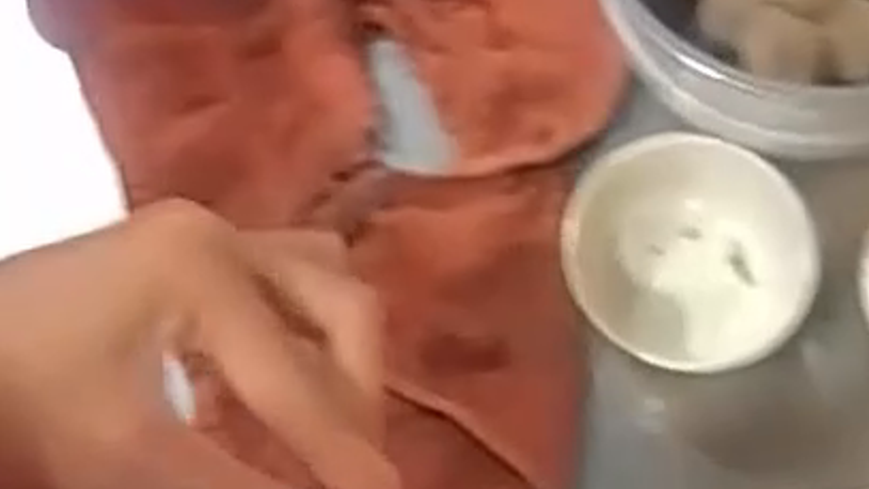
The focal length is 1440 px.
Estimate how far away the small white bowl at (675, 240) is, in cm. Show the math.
Opposite edges: (561, 253), (821, 253)
Physical size ≈ 10.4 cm
Apparent size = 821 - 561 = 260 px
Distance from the camera = focal length · physical size / apparent size = 1440 · 10.4 / 260 = 57.6 cm
